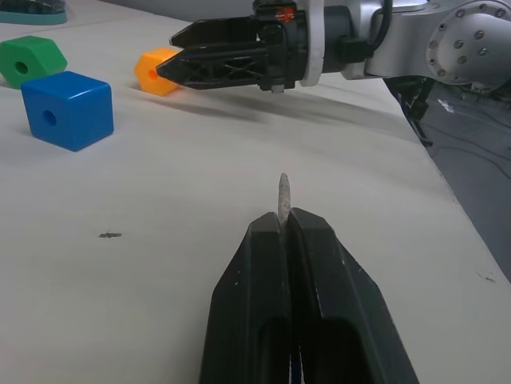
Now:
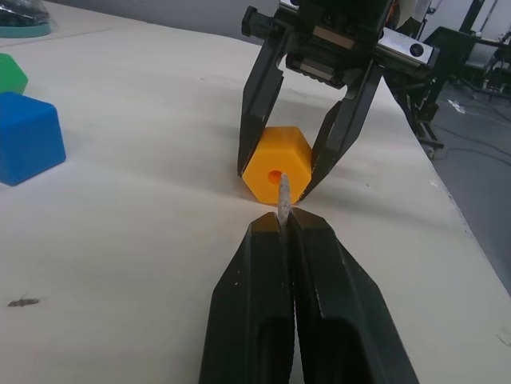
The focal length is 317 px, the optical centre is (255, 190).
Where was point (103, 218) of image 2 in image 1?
[156, 179]
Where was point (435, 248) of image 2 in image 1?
[428, 211]
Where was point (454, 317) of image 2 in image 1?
[444, 259]
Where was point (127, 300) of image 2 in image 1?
[189, 236]
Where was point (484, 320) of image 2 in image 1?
[466, 262]
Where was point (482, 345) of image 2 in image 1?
[464, 277]
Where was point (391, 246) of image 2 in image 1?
[393, 208]
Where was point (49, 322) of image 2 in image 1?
[133, 249]
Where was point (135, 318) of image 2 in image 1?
[198, 248]
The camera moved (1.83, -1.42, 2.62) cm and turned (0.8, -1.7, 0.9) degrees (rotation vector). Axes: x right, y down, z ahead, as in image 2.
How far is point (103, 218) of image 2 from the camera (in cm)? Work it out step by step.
In image 1: (156, 179)
Lens distortion: small
With the camera's turn undone = (156, 179) rotated by (-0.8, 1.7, -0.9) degrees = (166, 185)
Disparity in x = 166 − 103 = 63 px
Pixels from centre = 166 − 255 = -89 px
Depth = (focal length × move right − pixels from centre × move ahead) / disparity = (317 × 1.83 − (-89) × 2.62) / 63 = (580.11 − (-233.18)) / 63 = 813.29 / 63 = 12.9 cm
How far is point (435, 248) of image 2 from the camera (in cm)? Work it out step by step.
In image 1: (428, 211)
Lens distortion: small
With the camera's turn undone = (428, 211) rotated by (-0.8, 1.7, -0.9) degrees = (441, 213)
Disparity in y = 213 − 248 = -35 px
Pixels from centre = 213 − 190 = 23 px
Depth = (focal length × move down − pixels from centre × move ahead) / disparity = (317 × (-1.42) − 23 × 2.62) / (-35) = (-450.14 − 60.26) / (-35) = -510.4 / (-35) = 14.6 cm
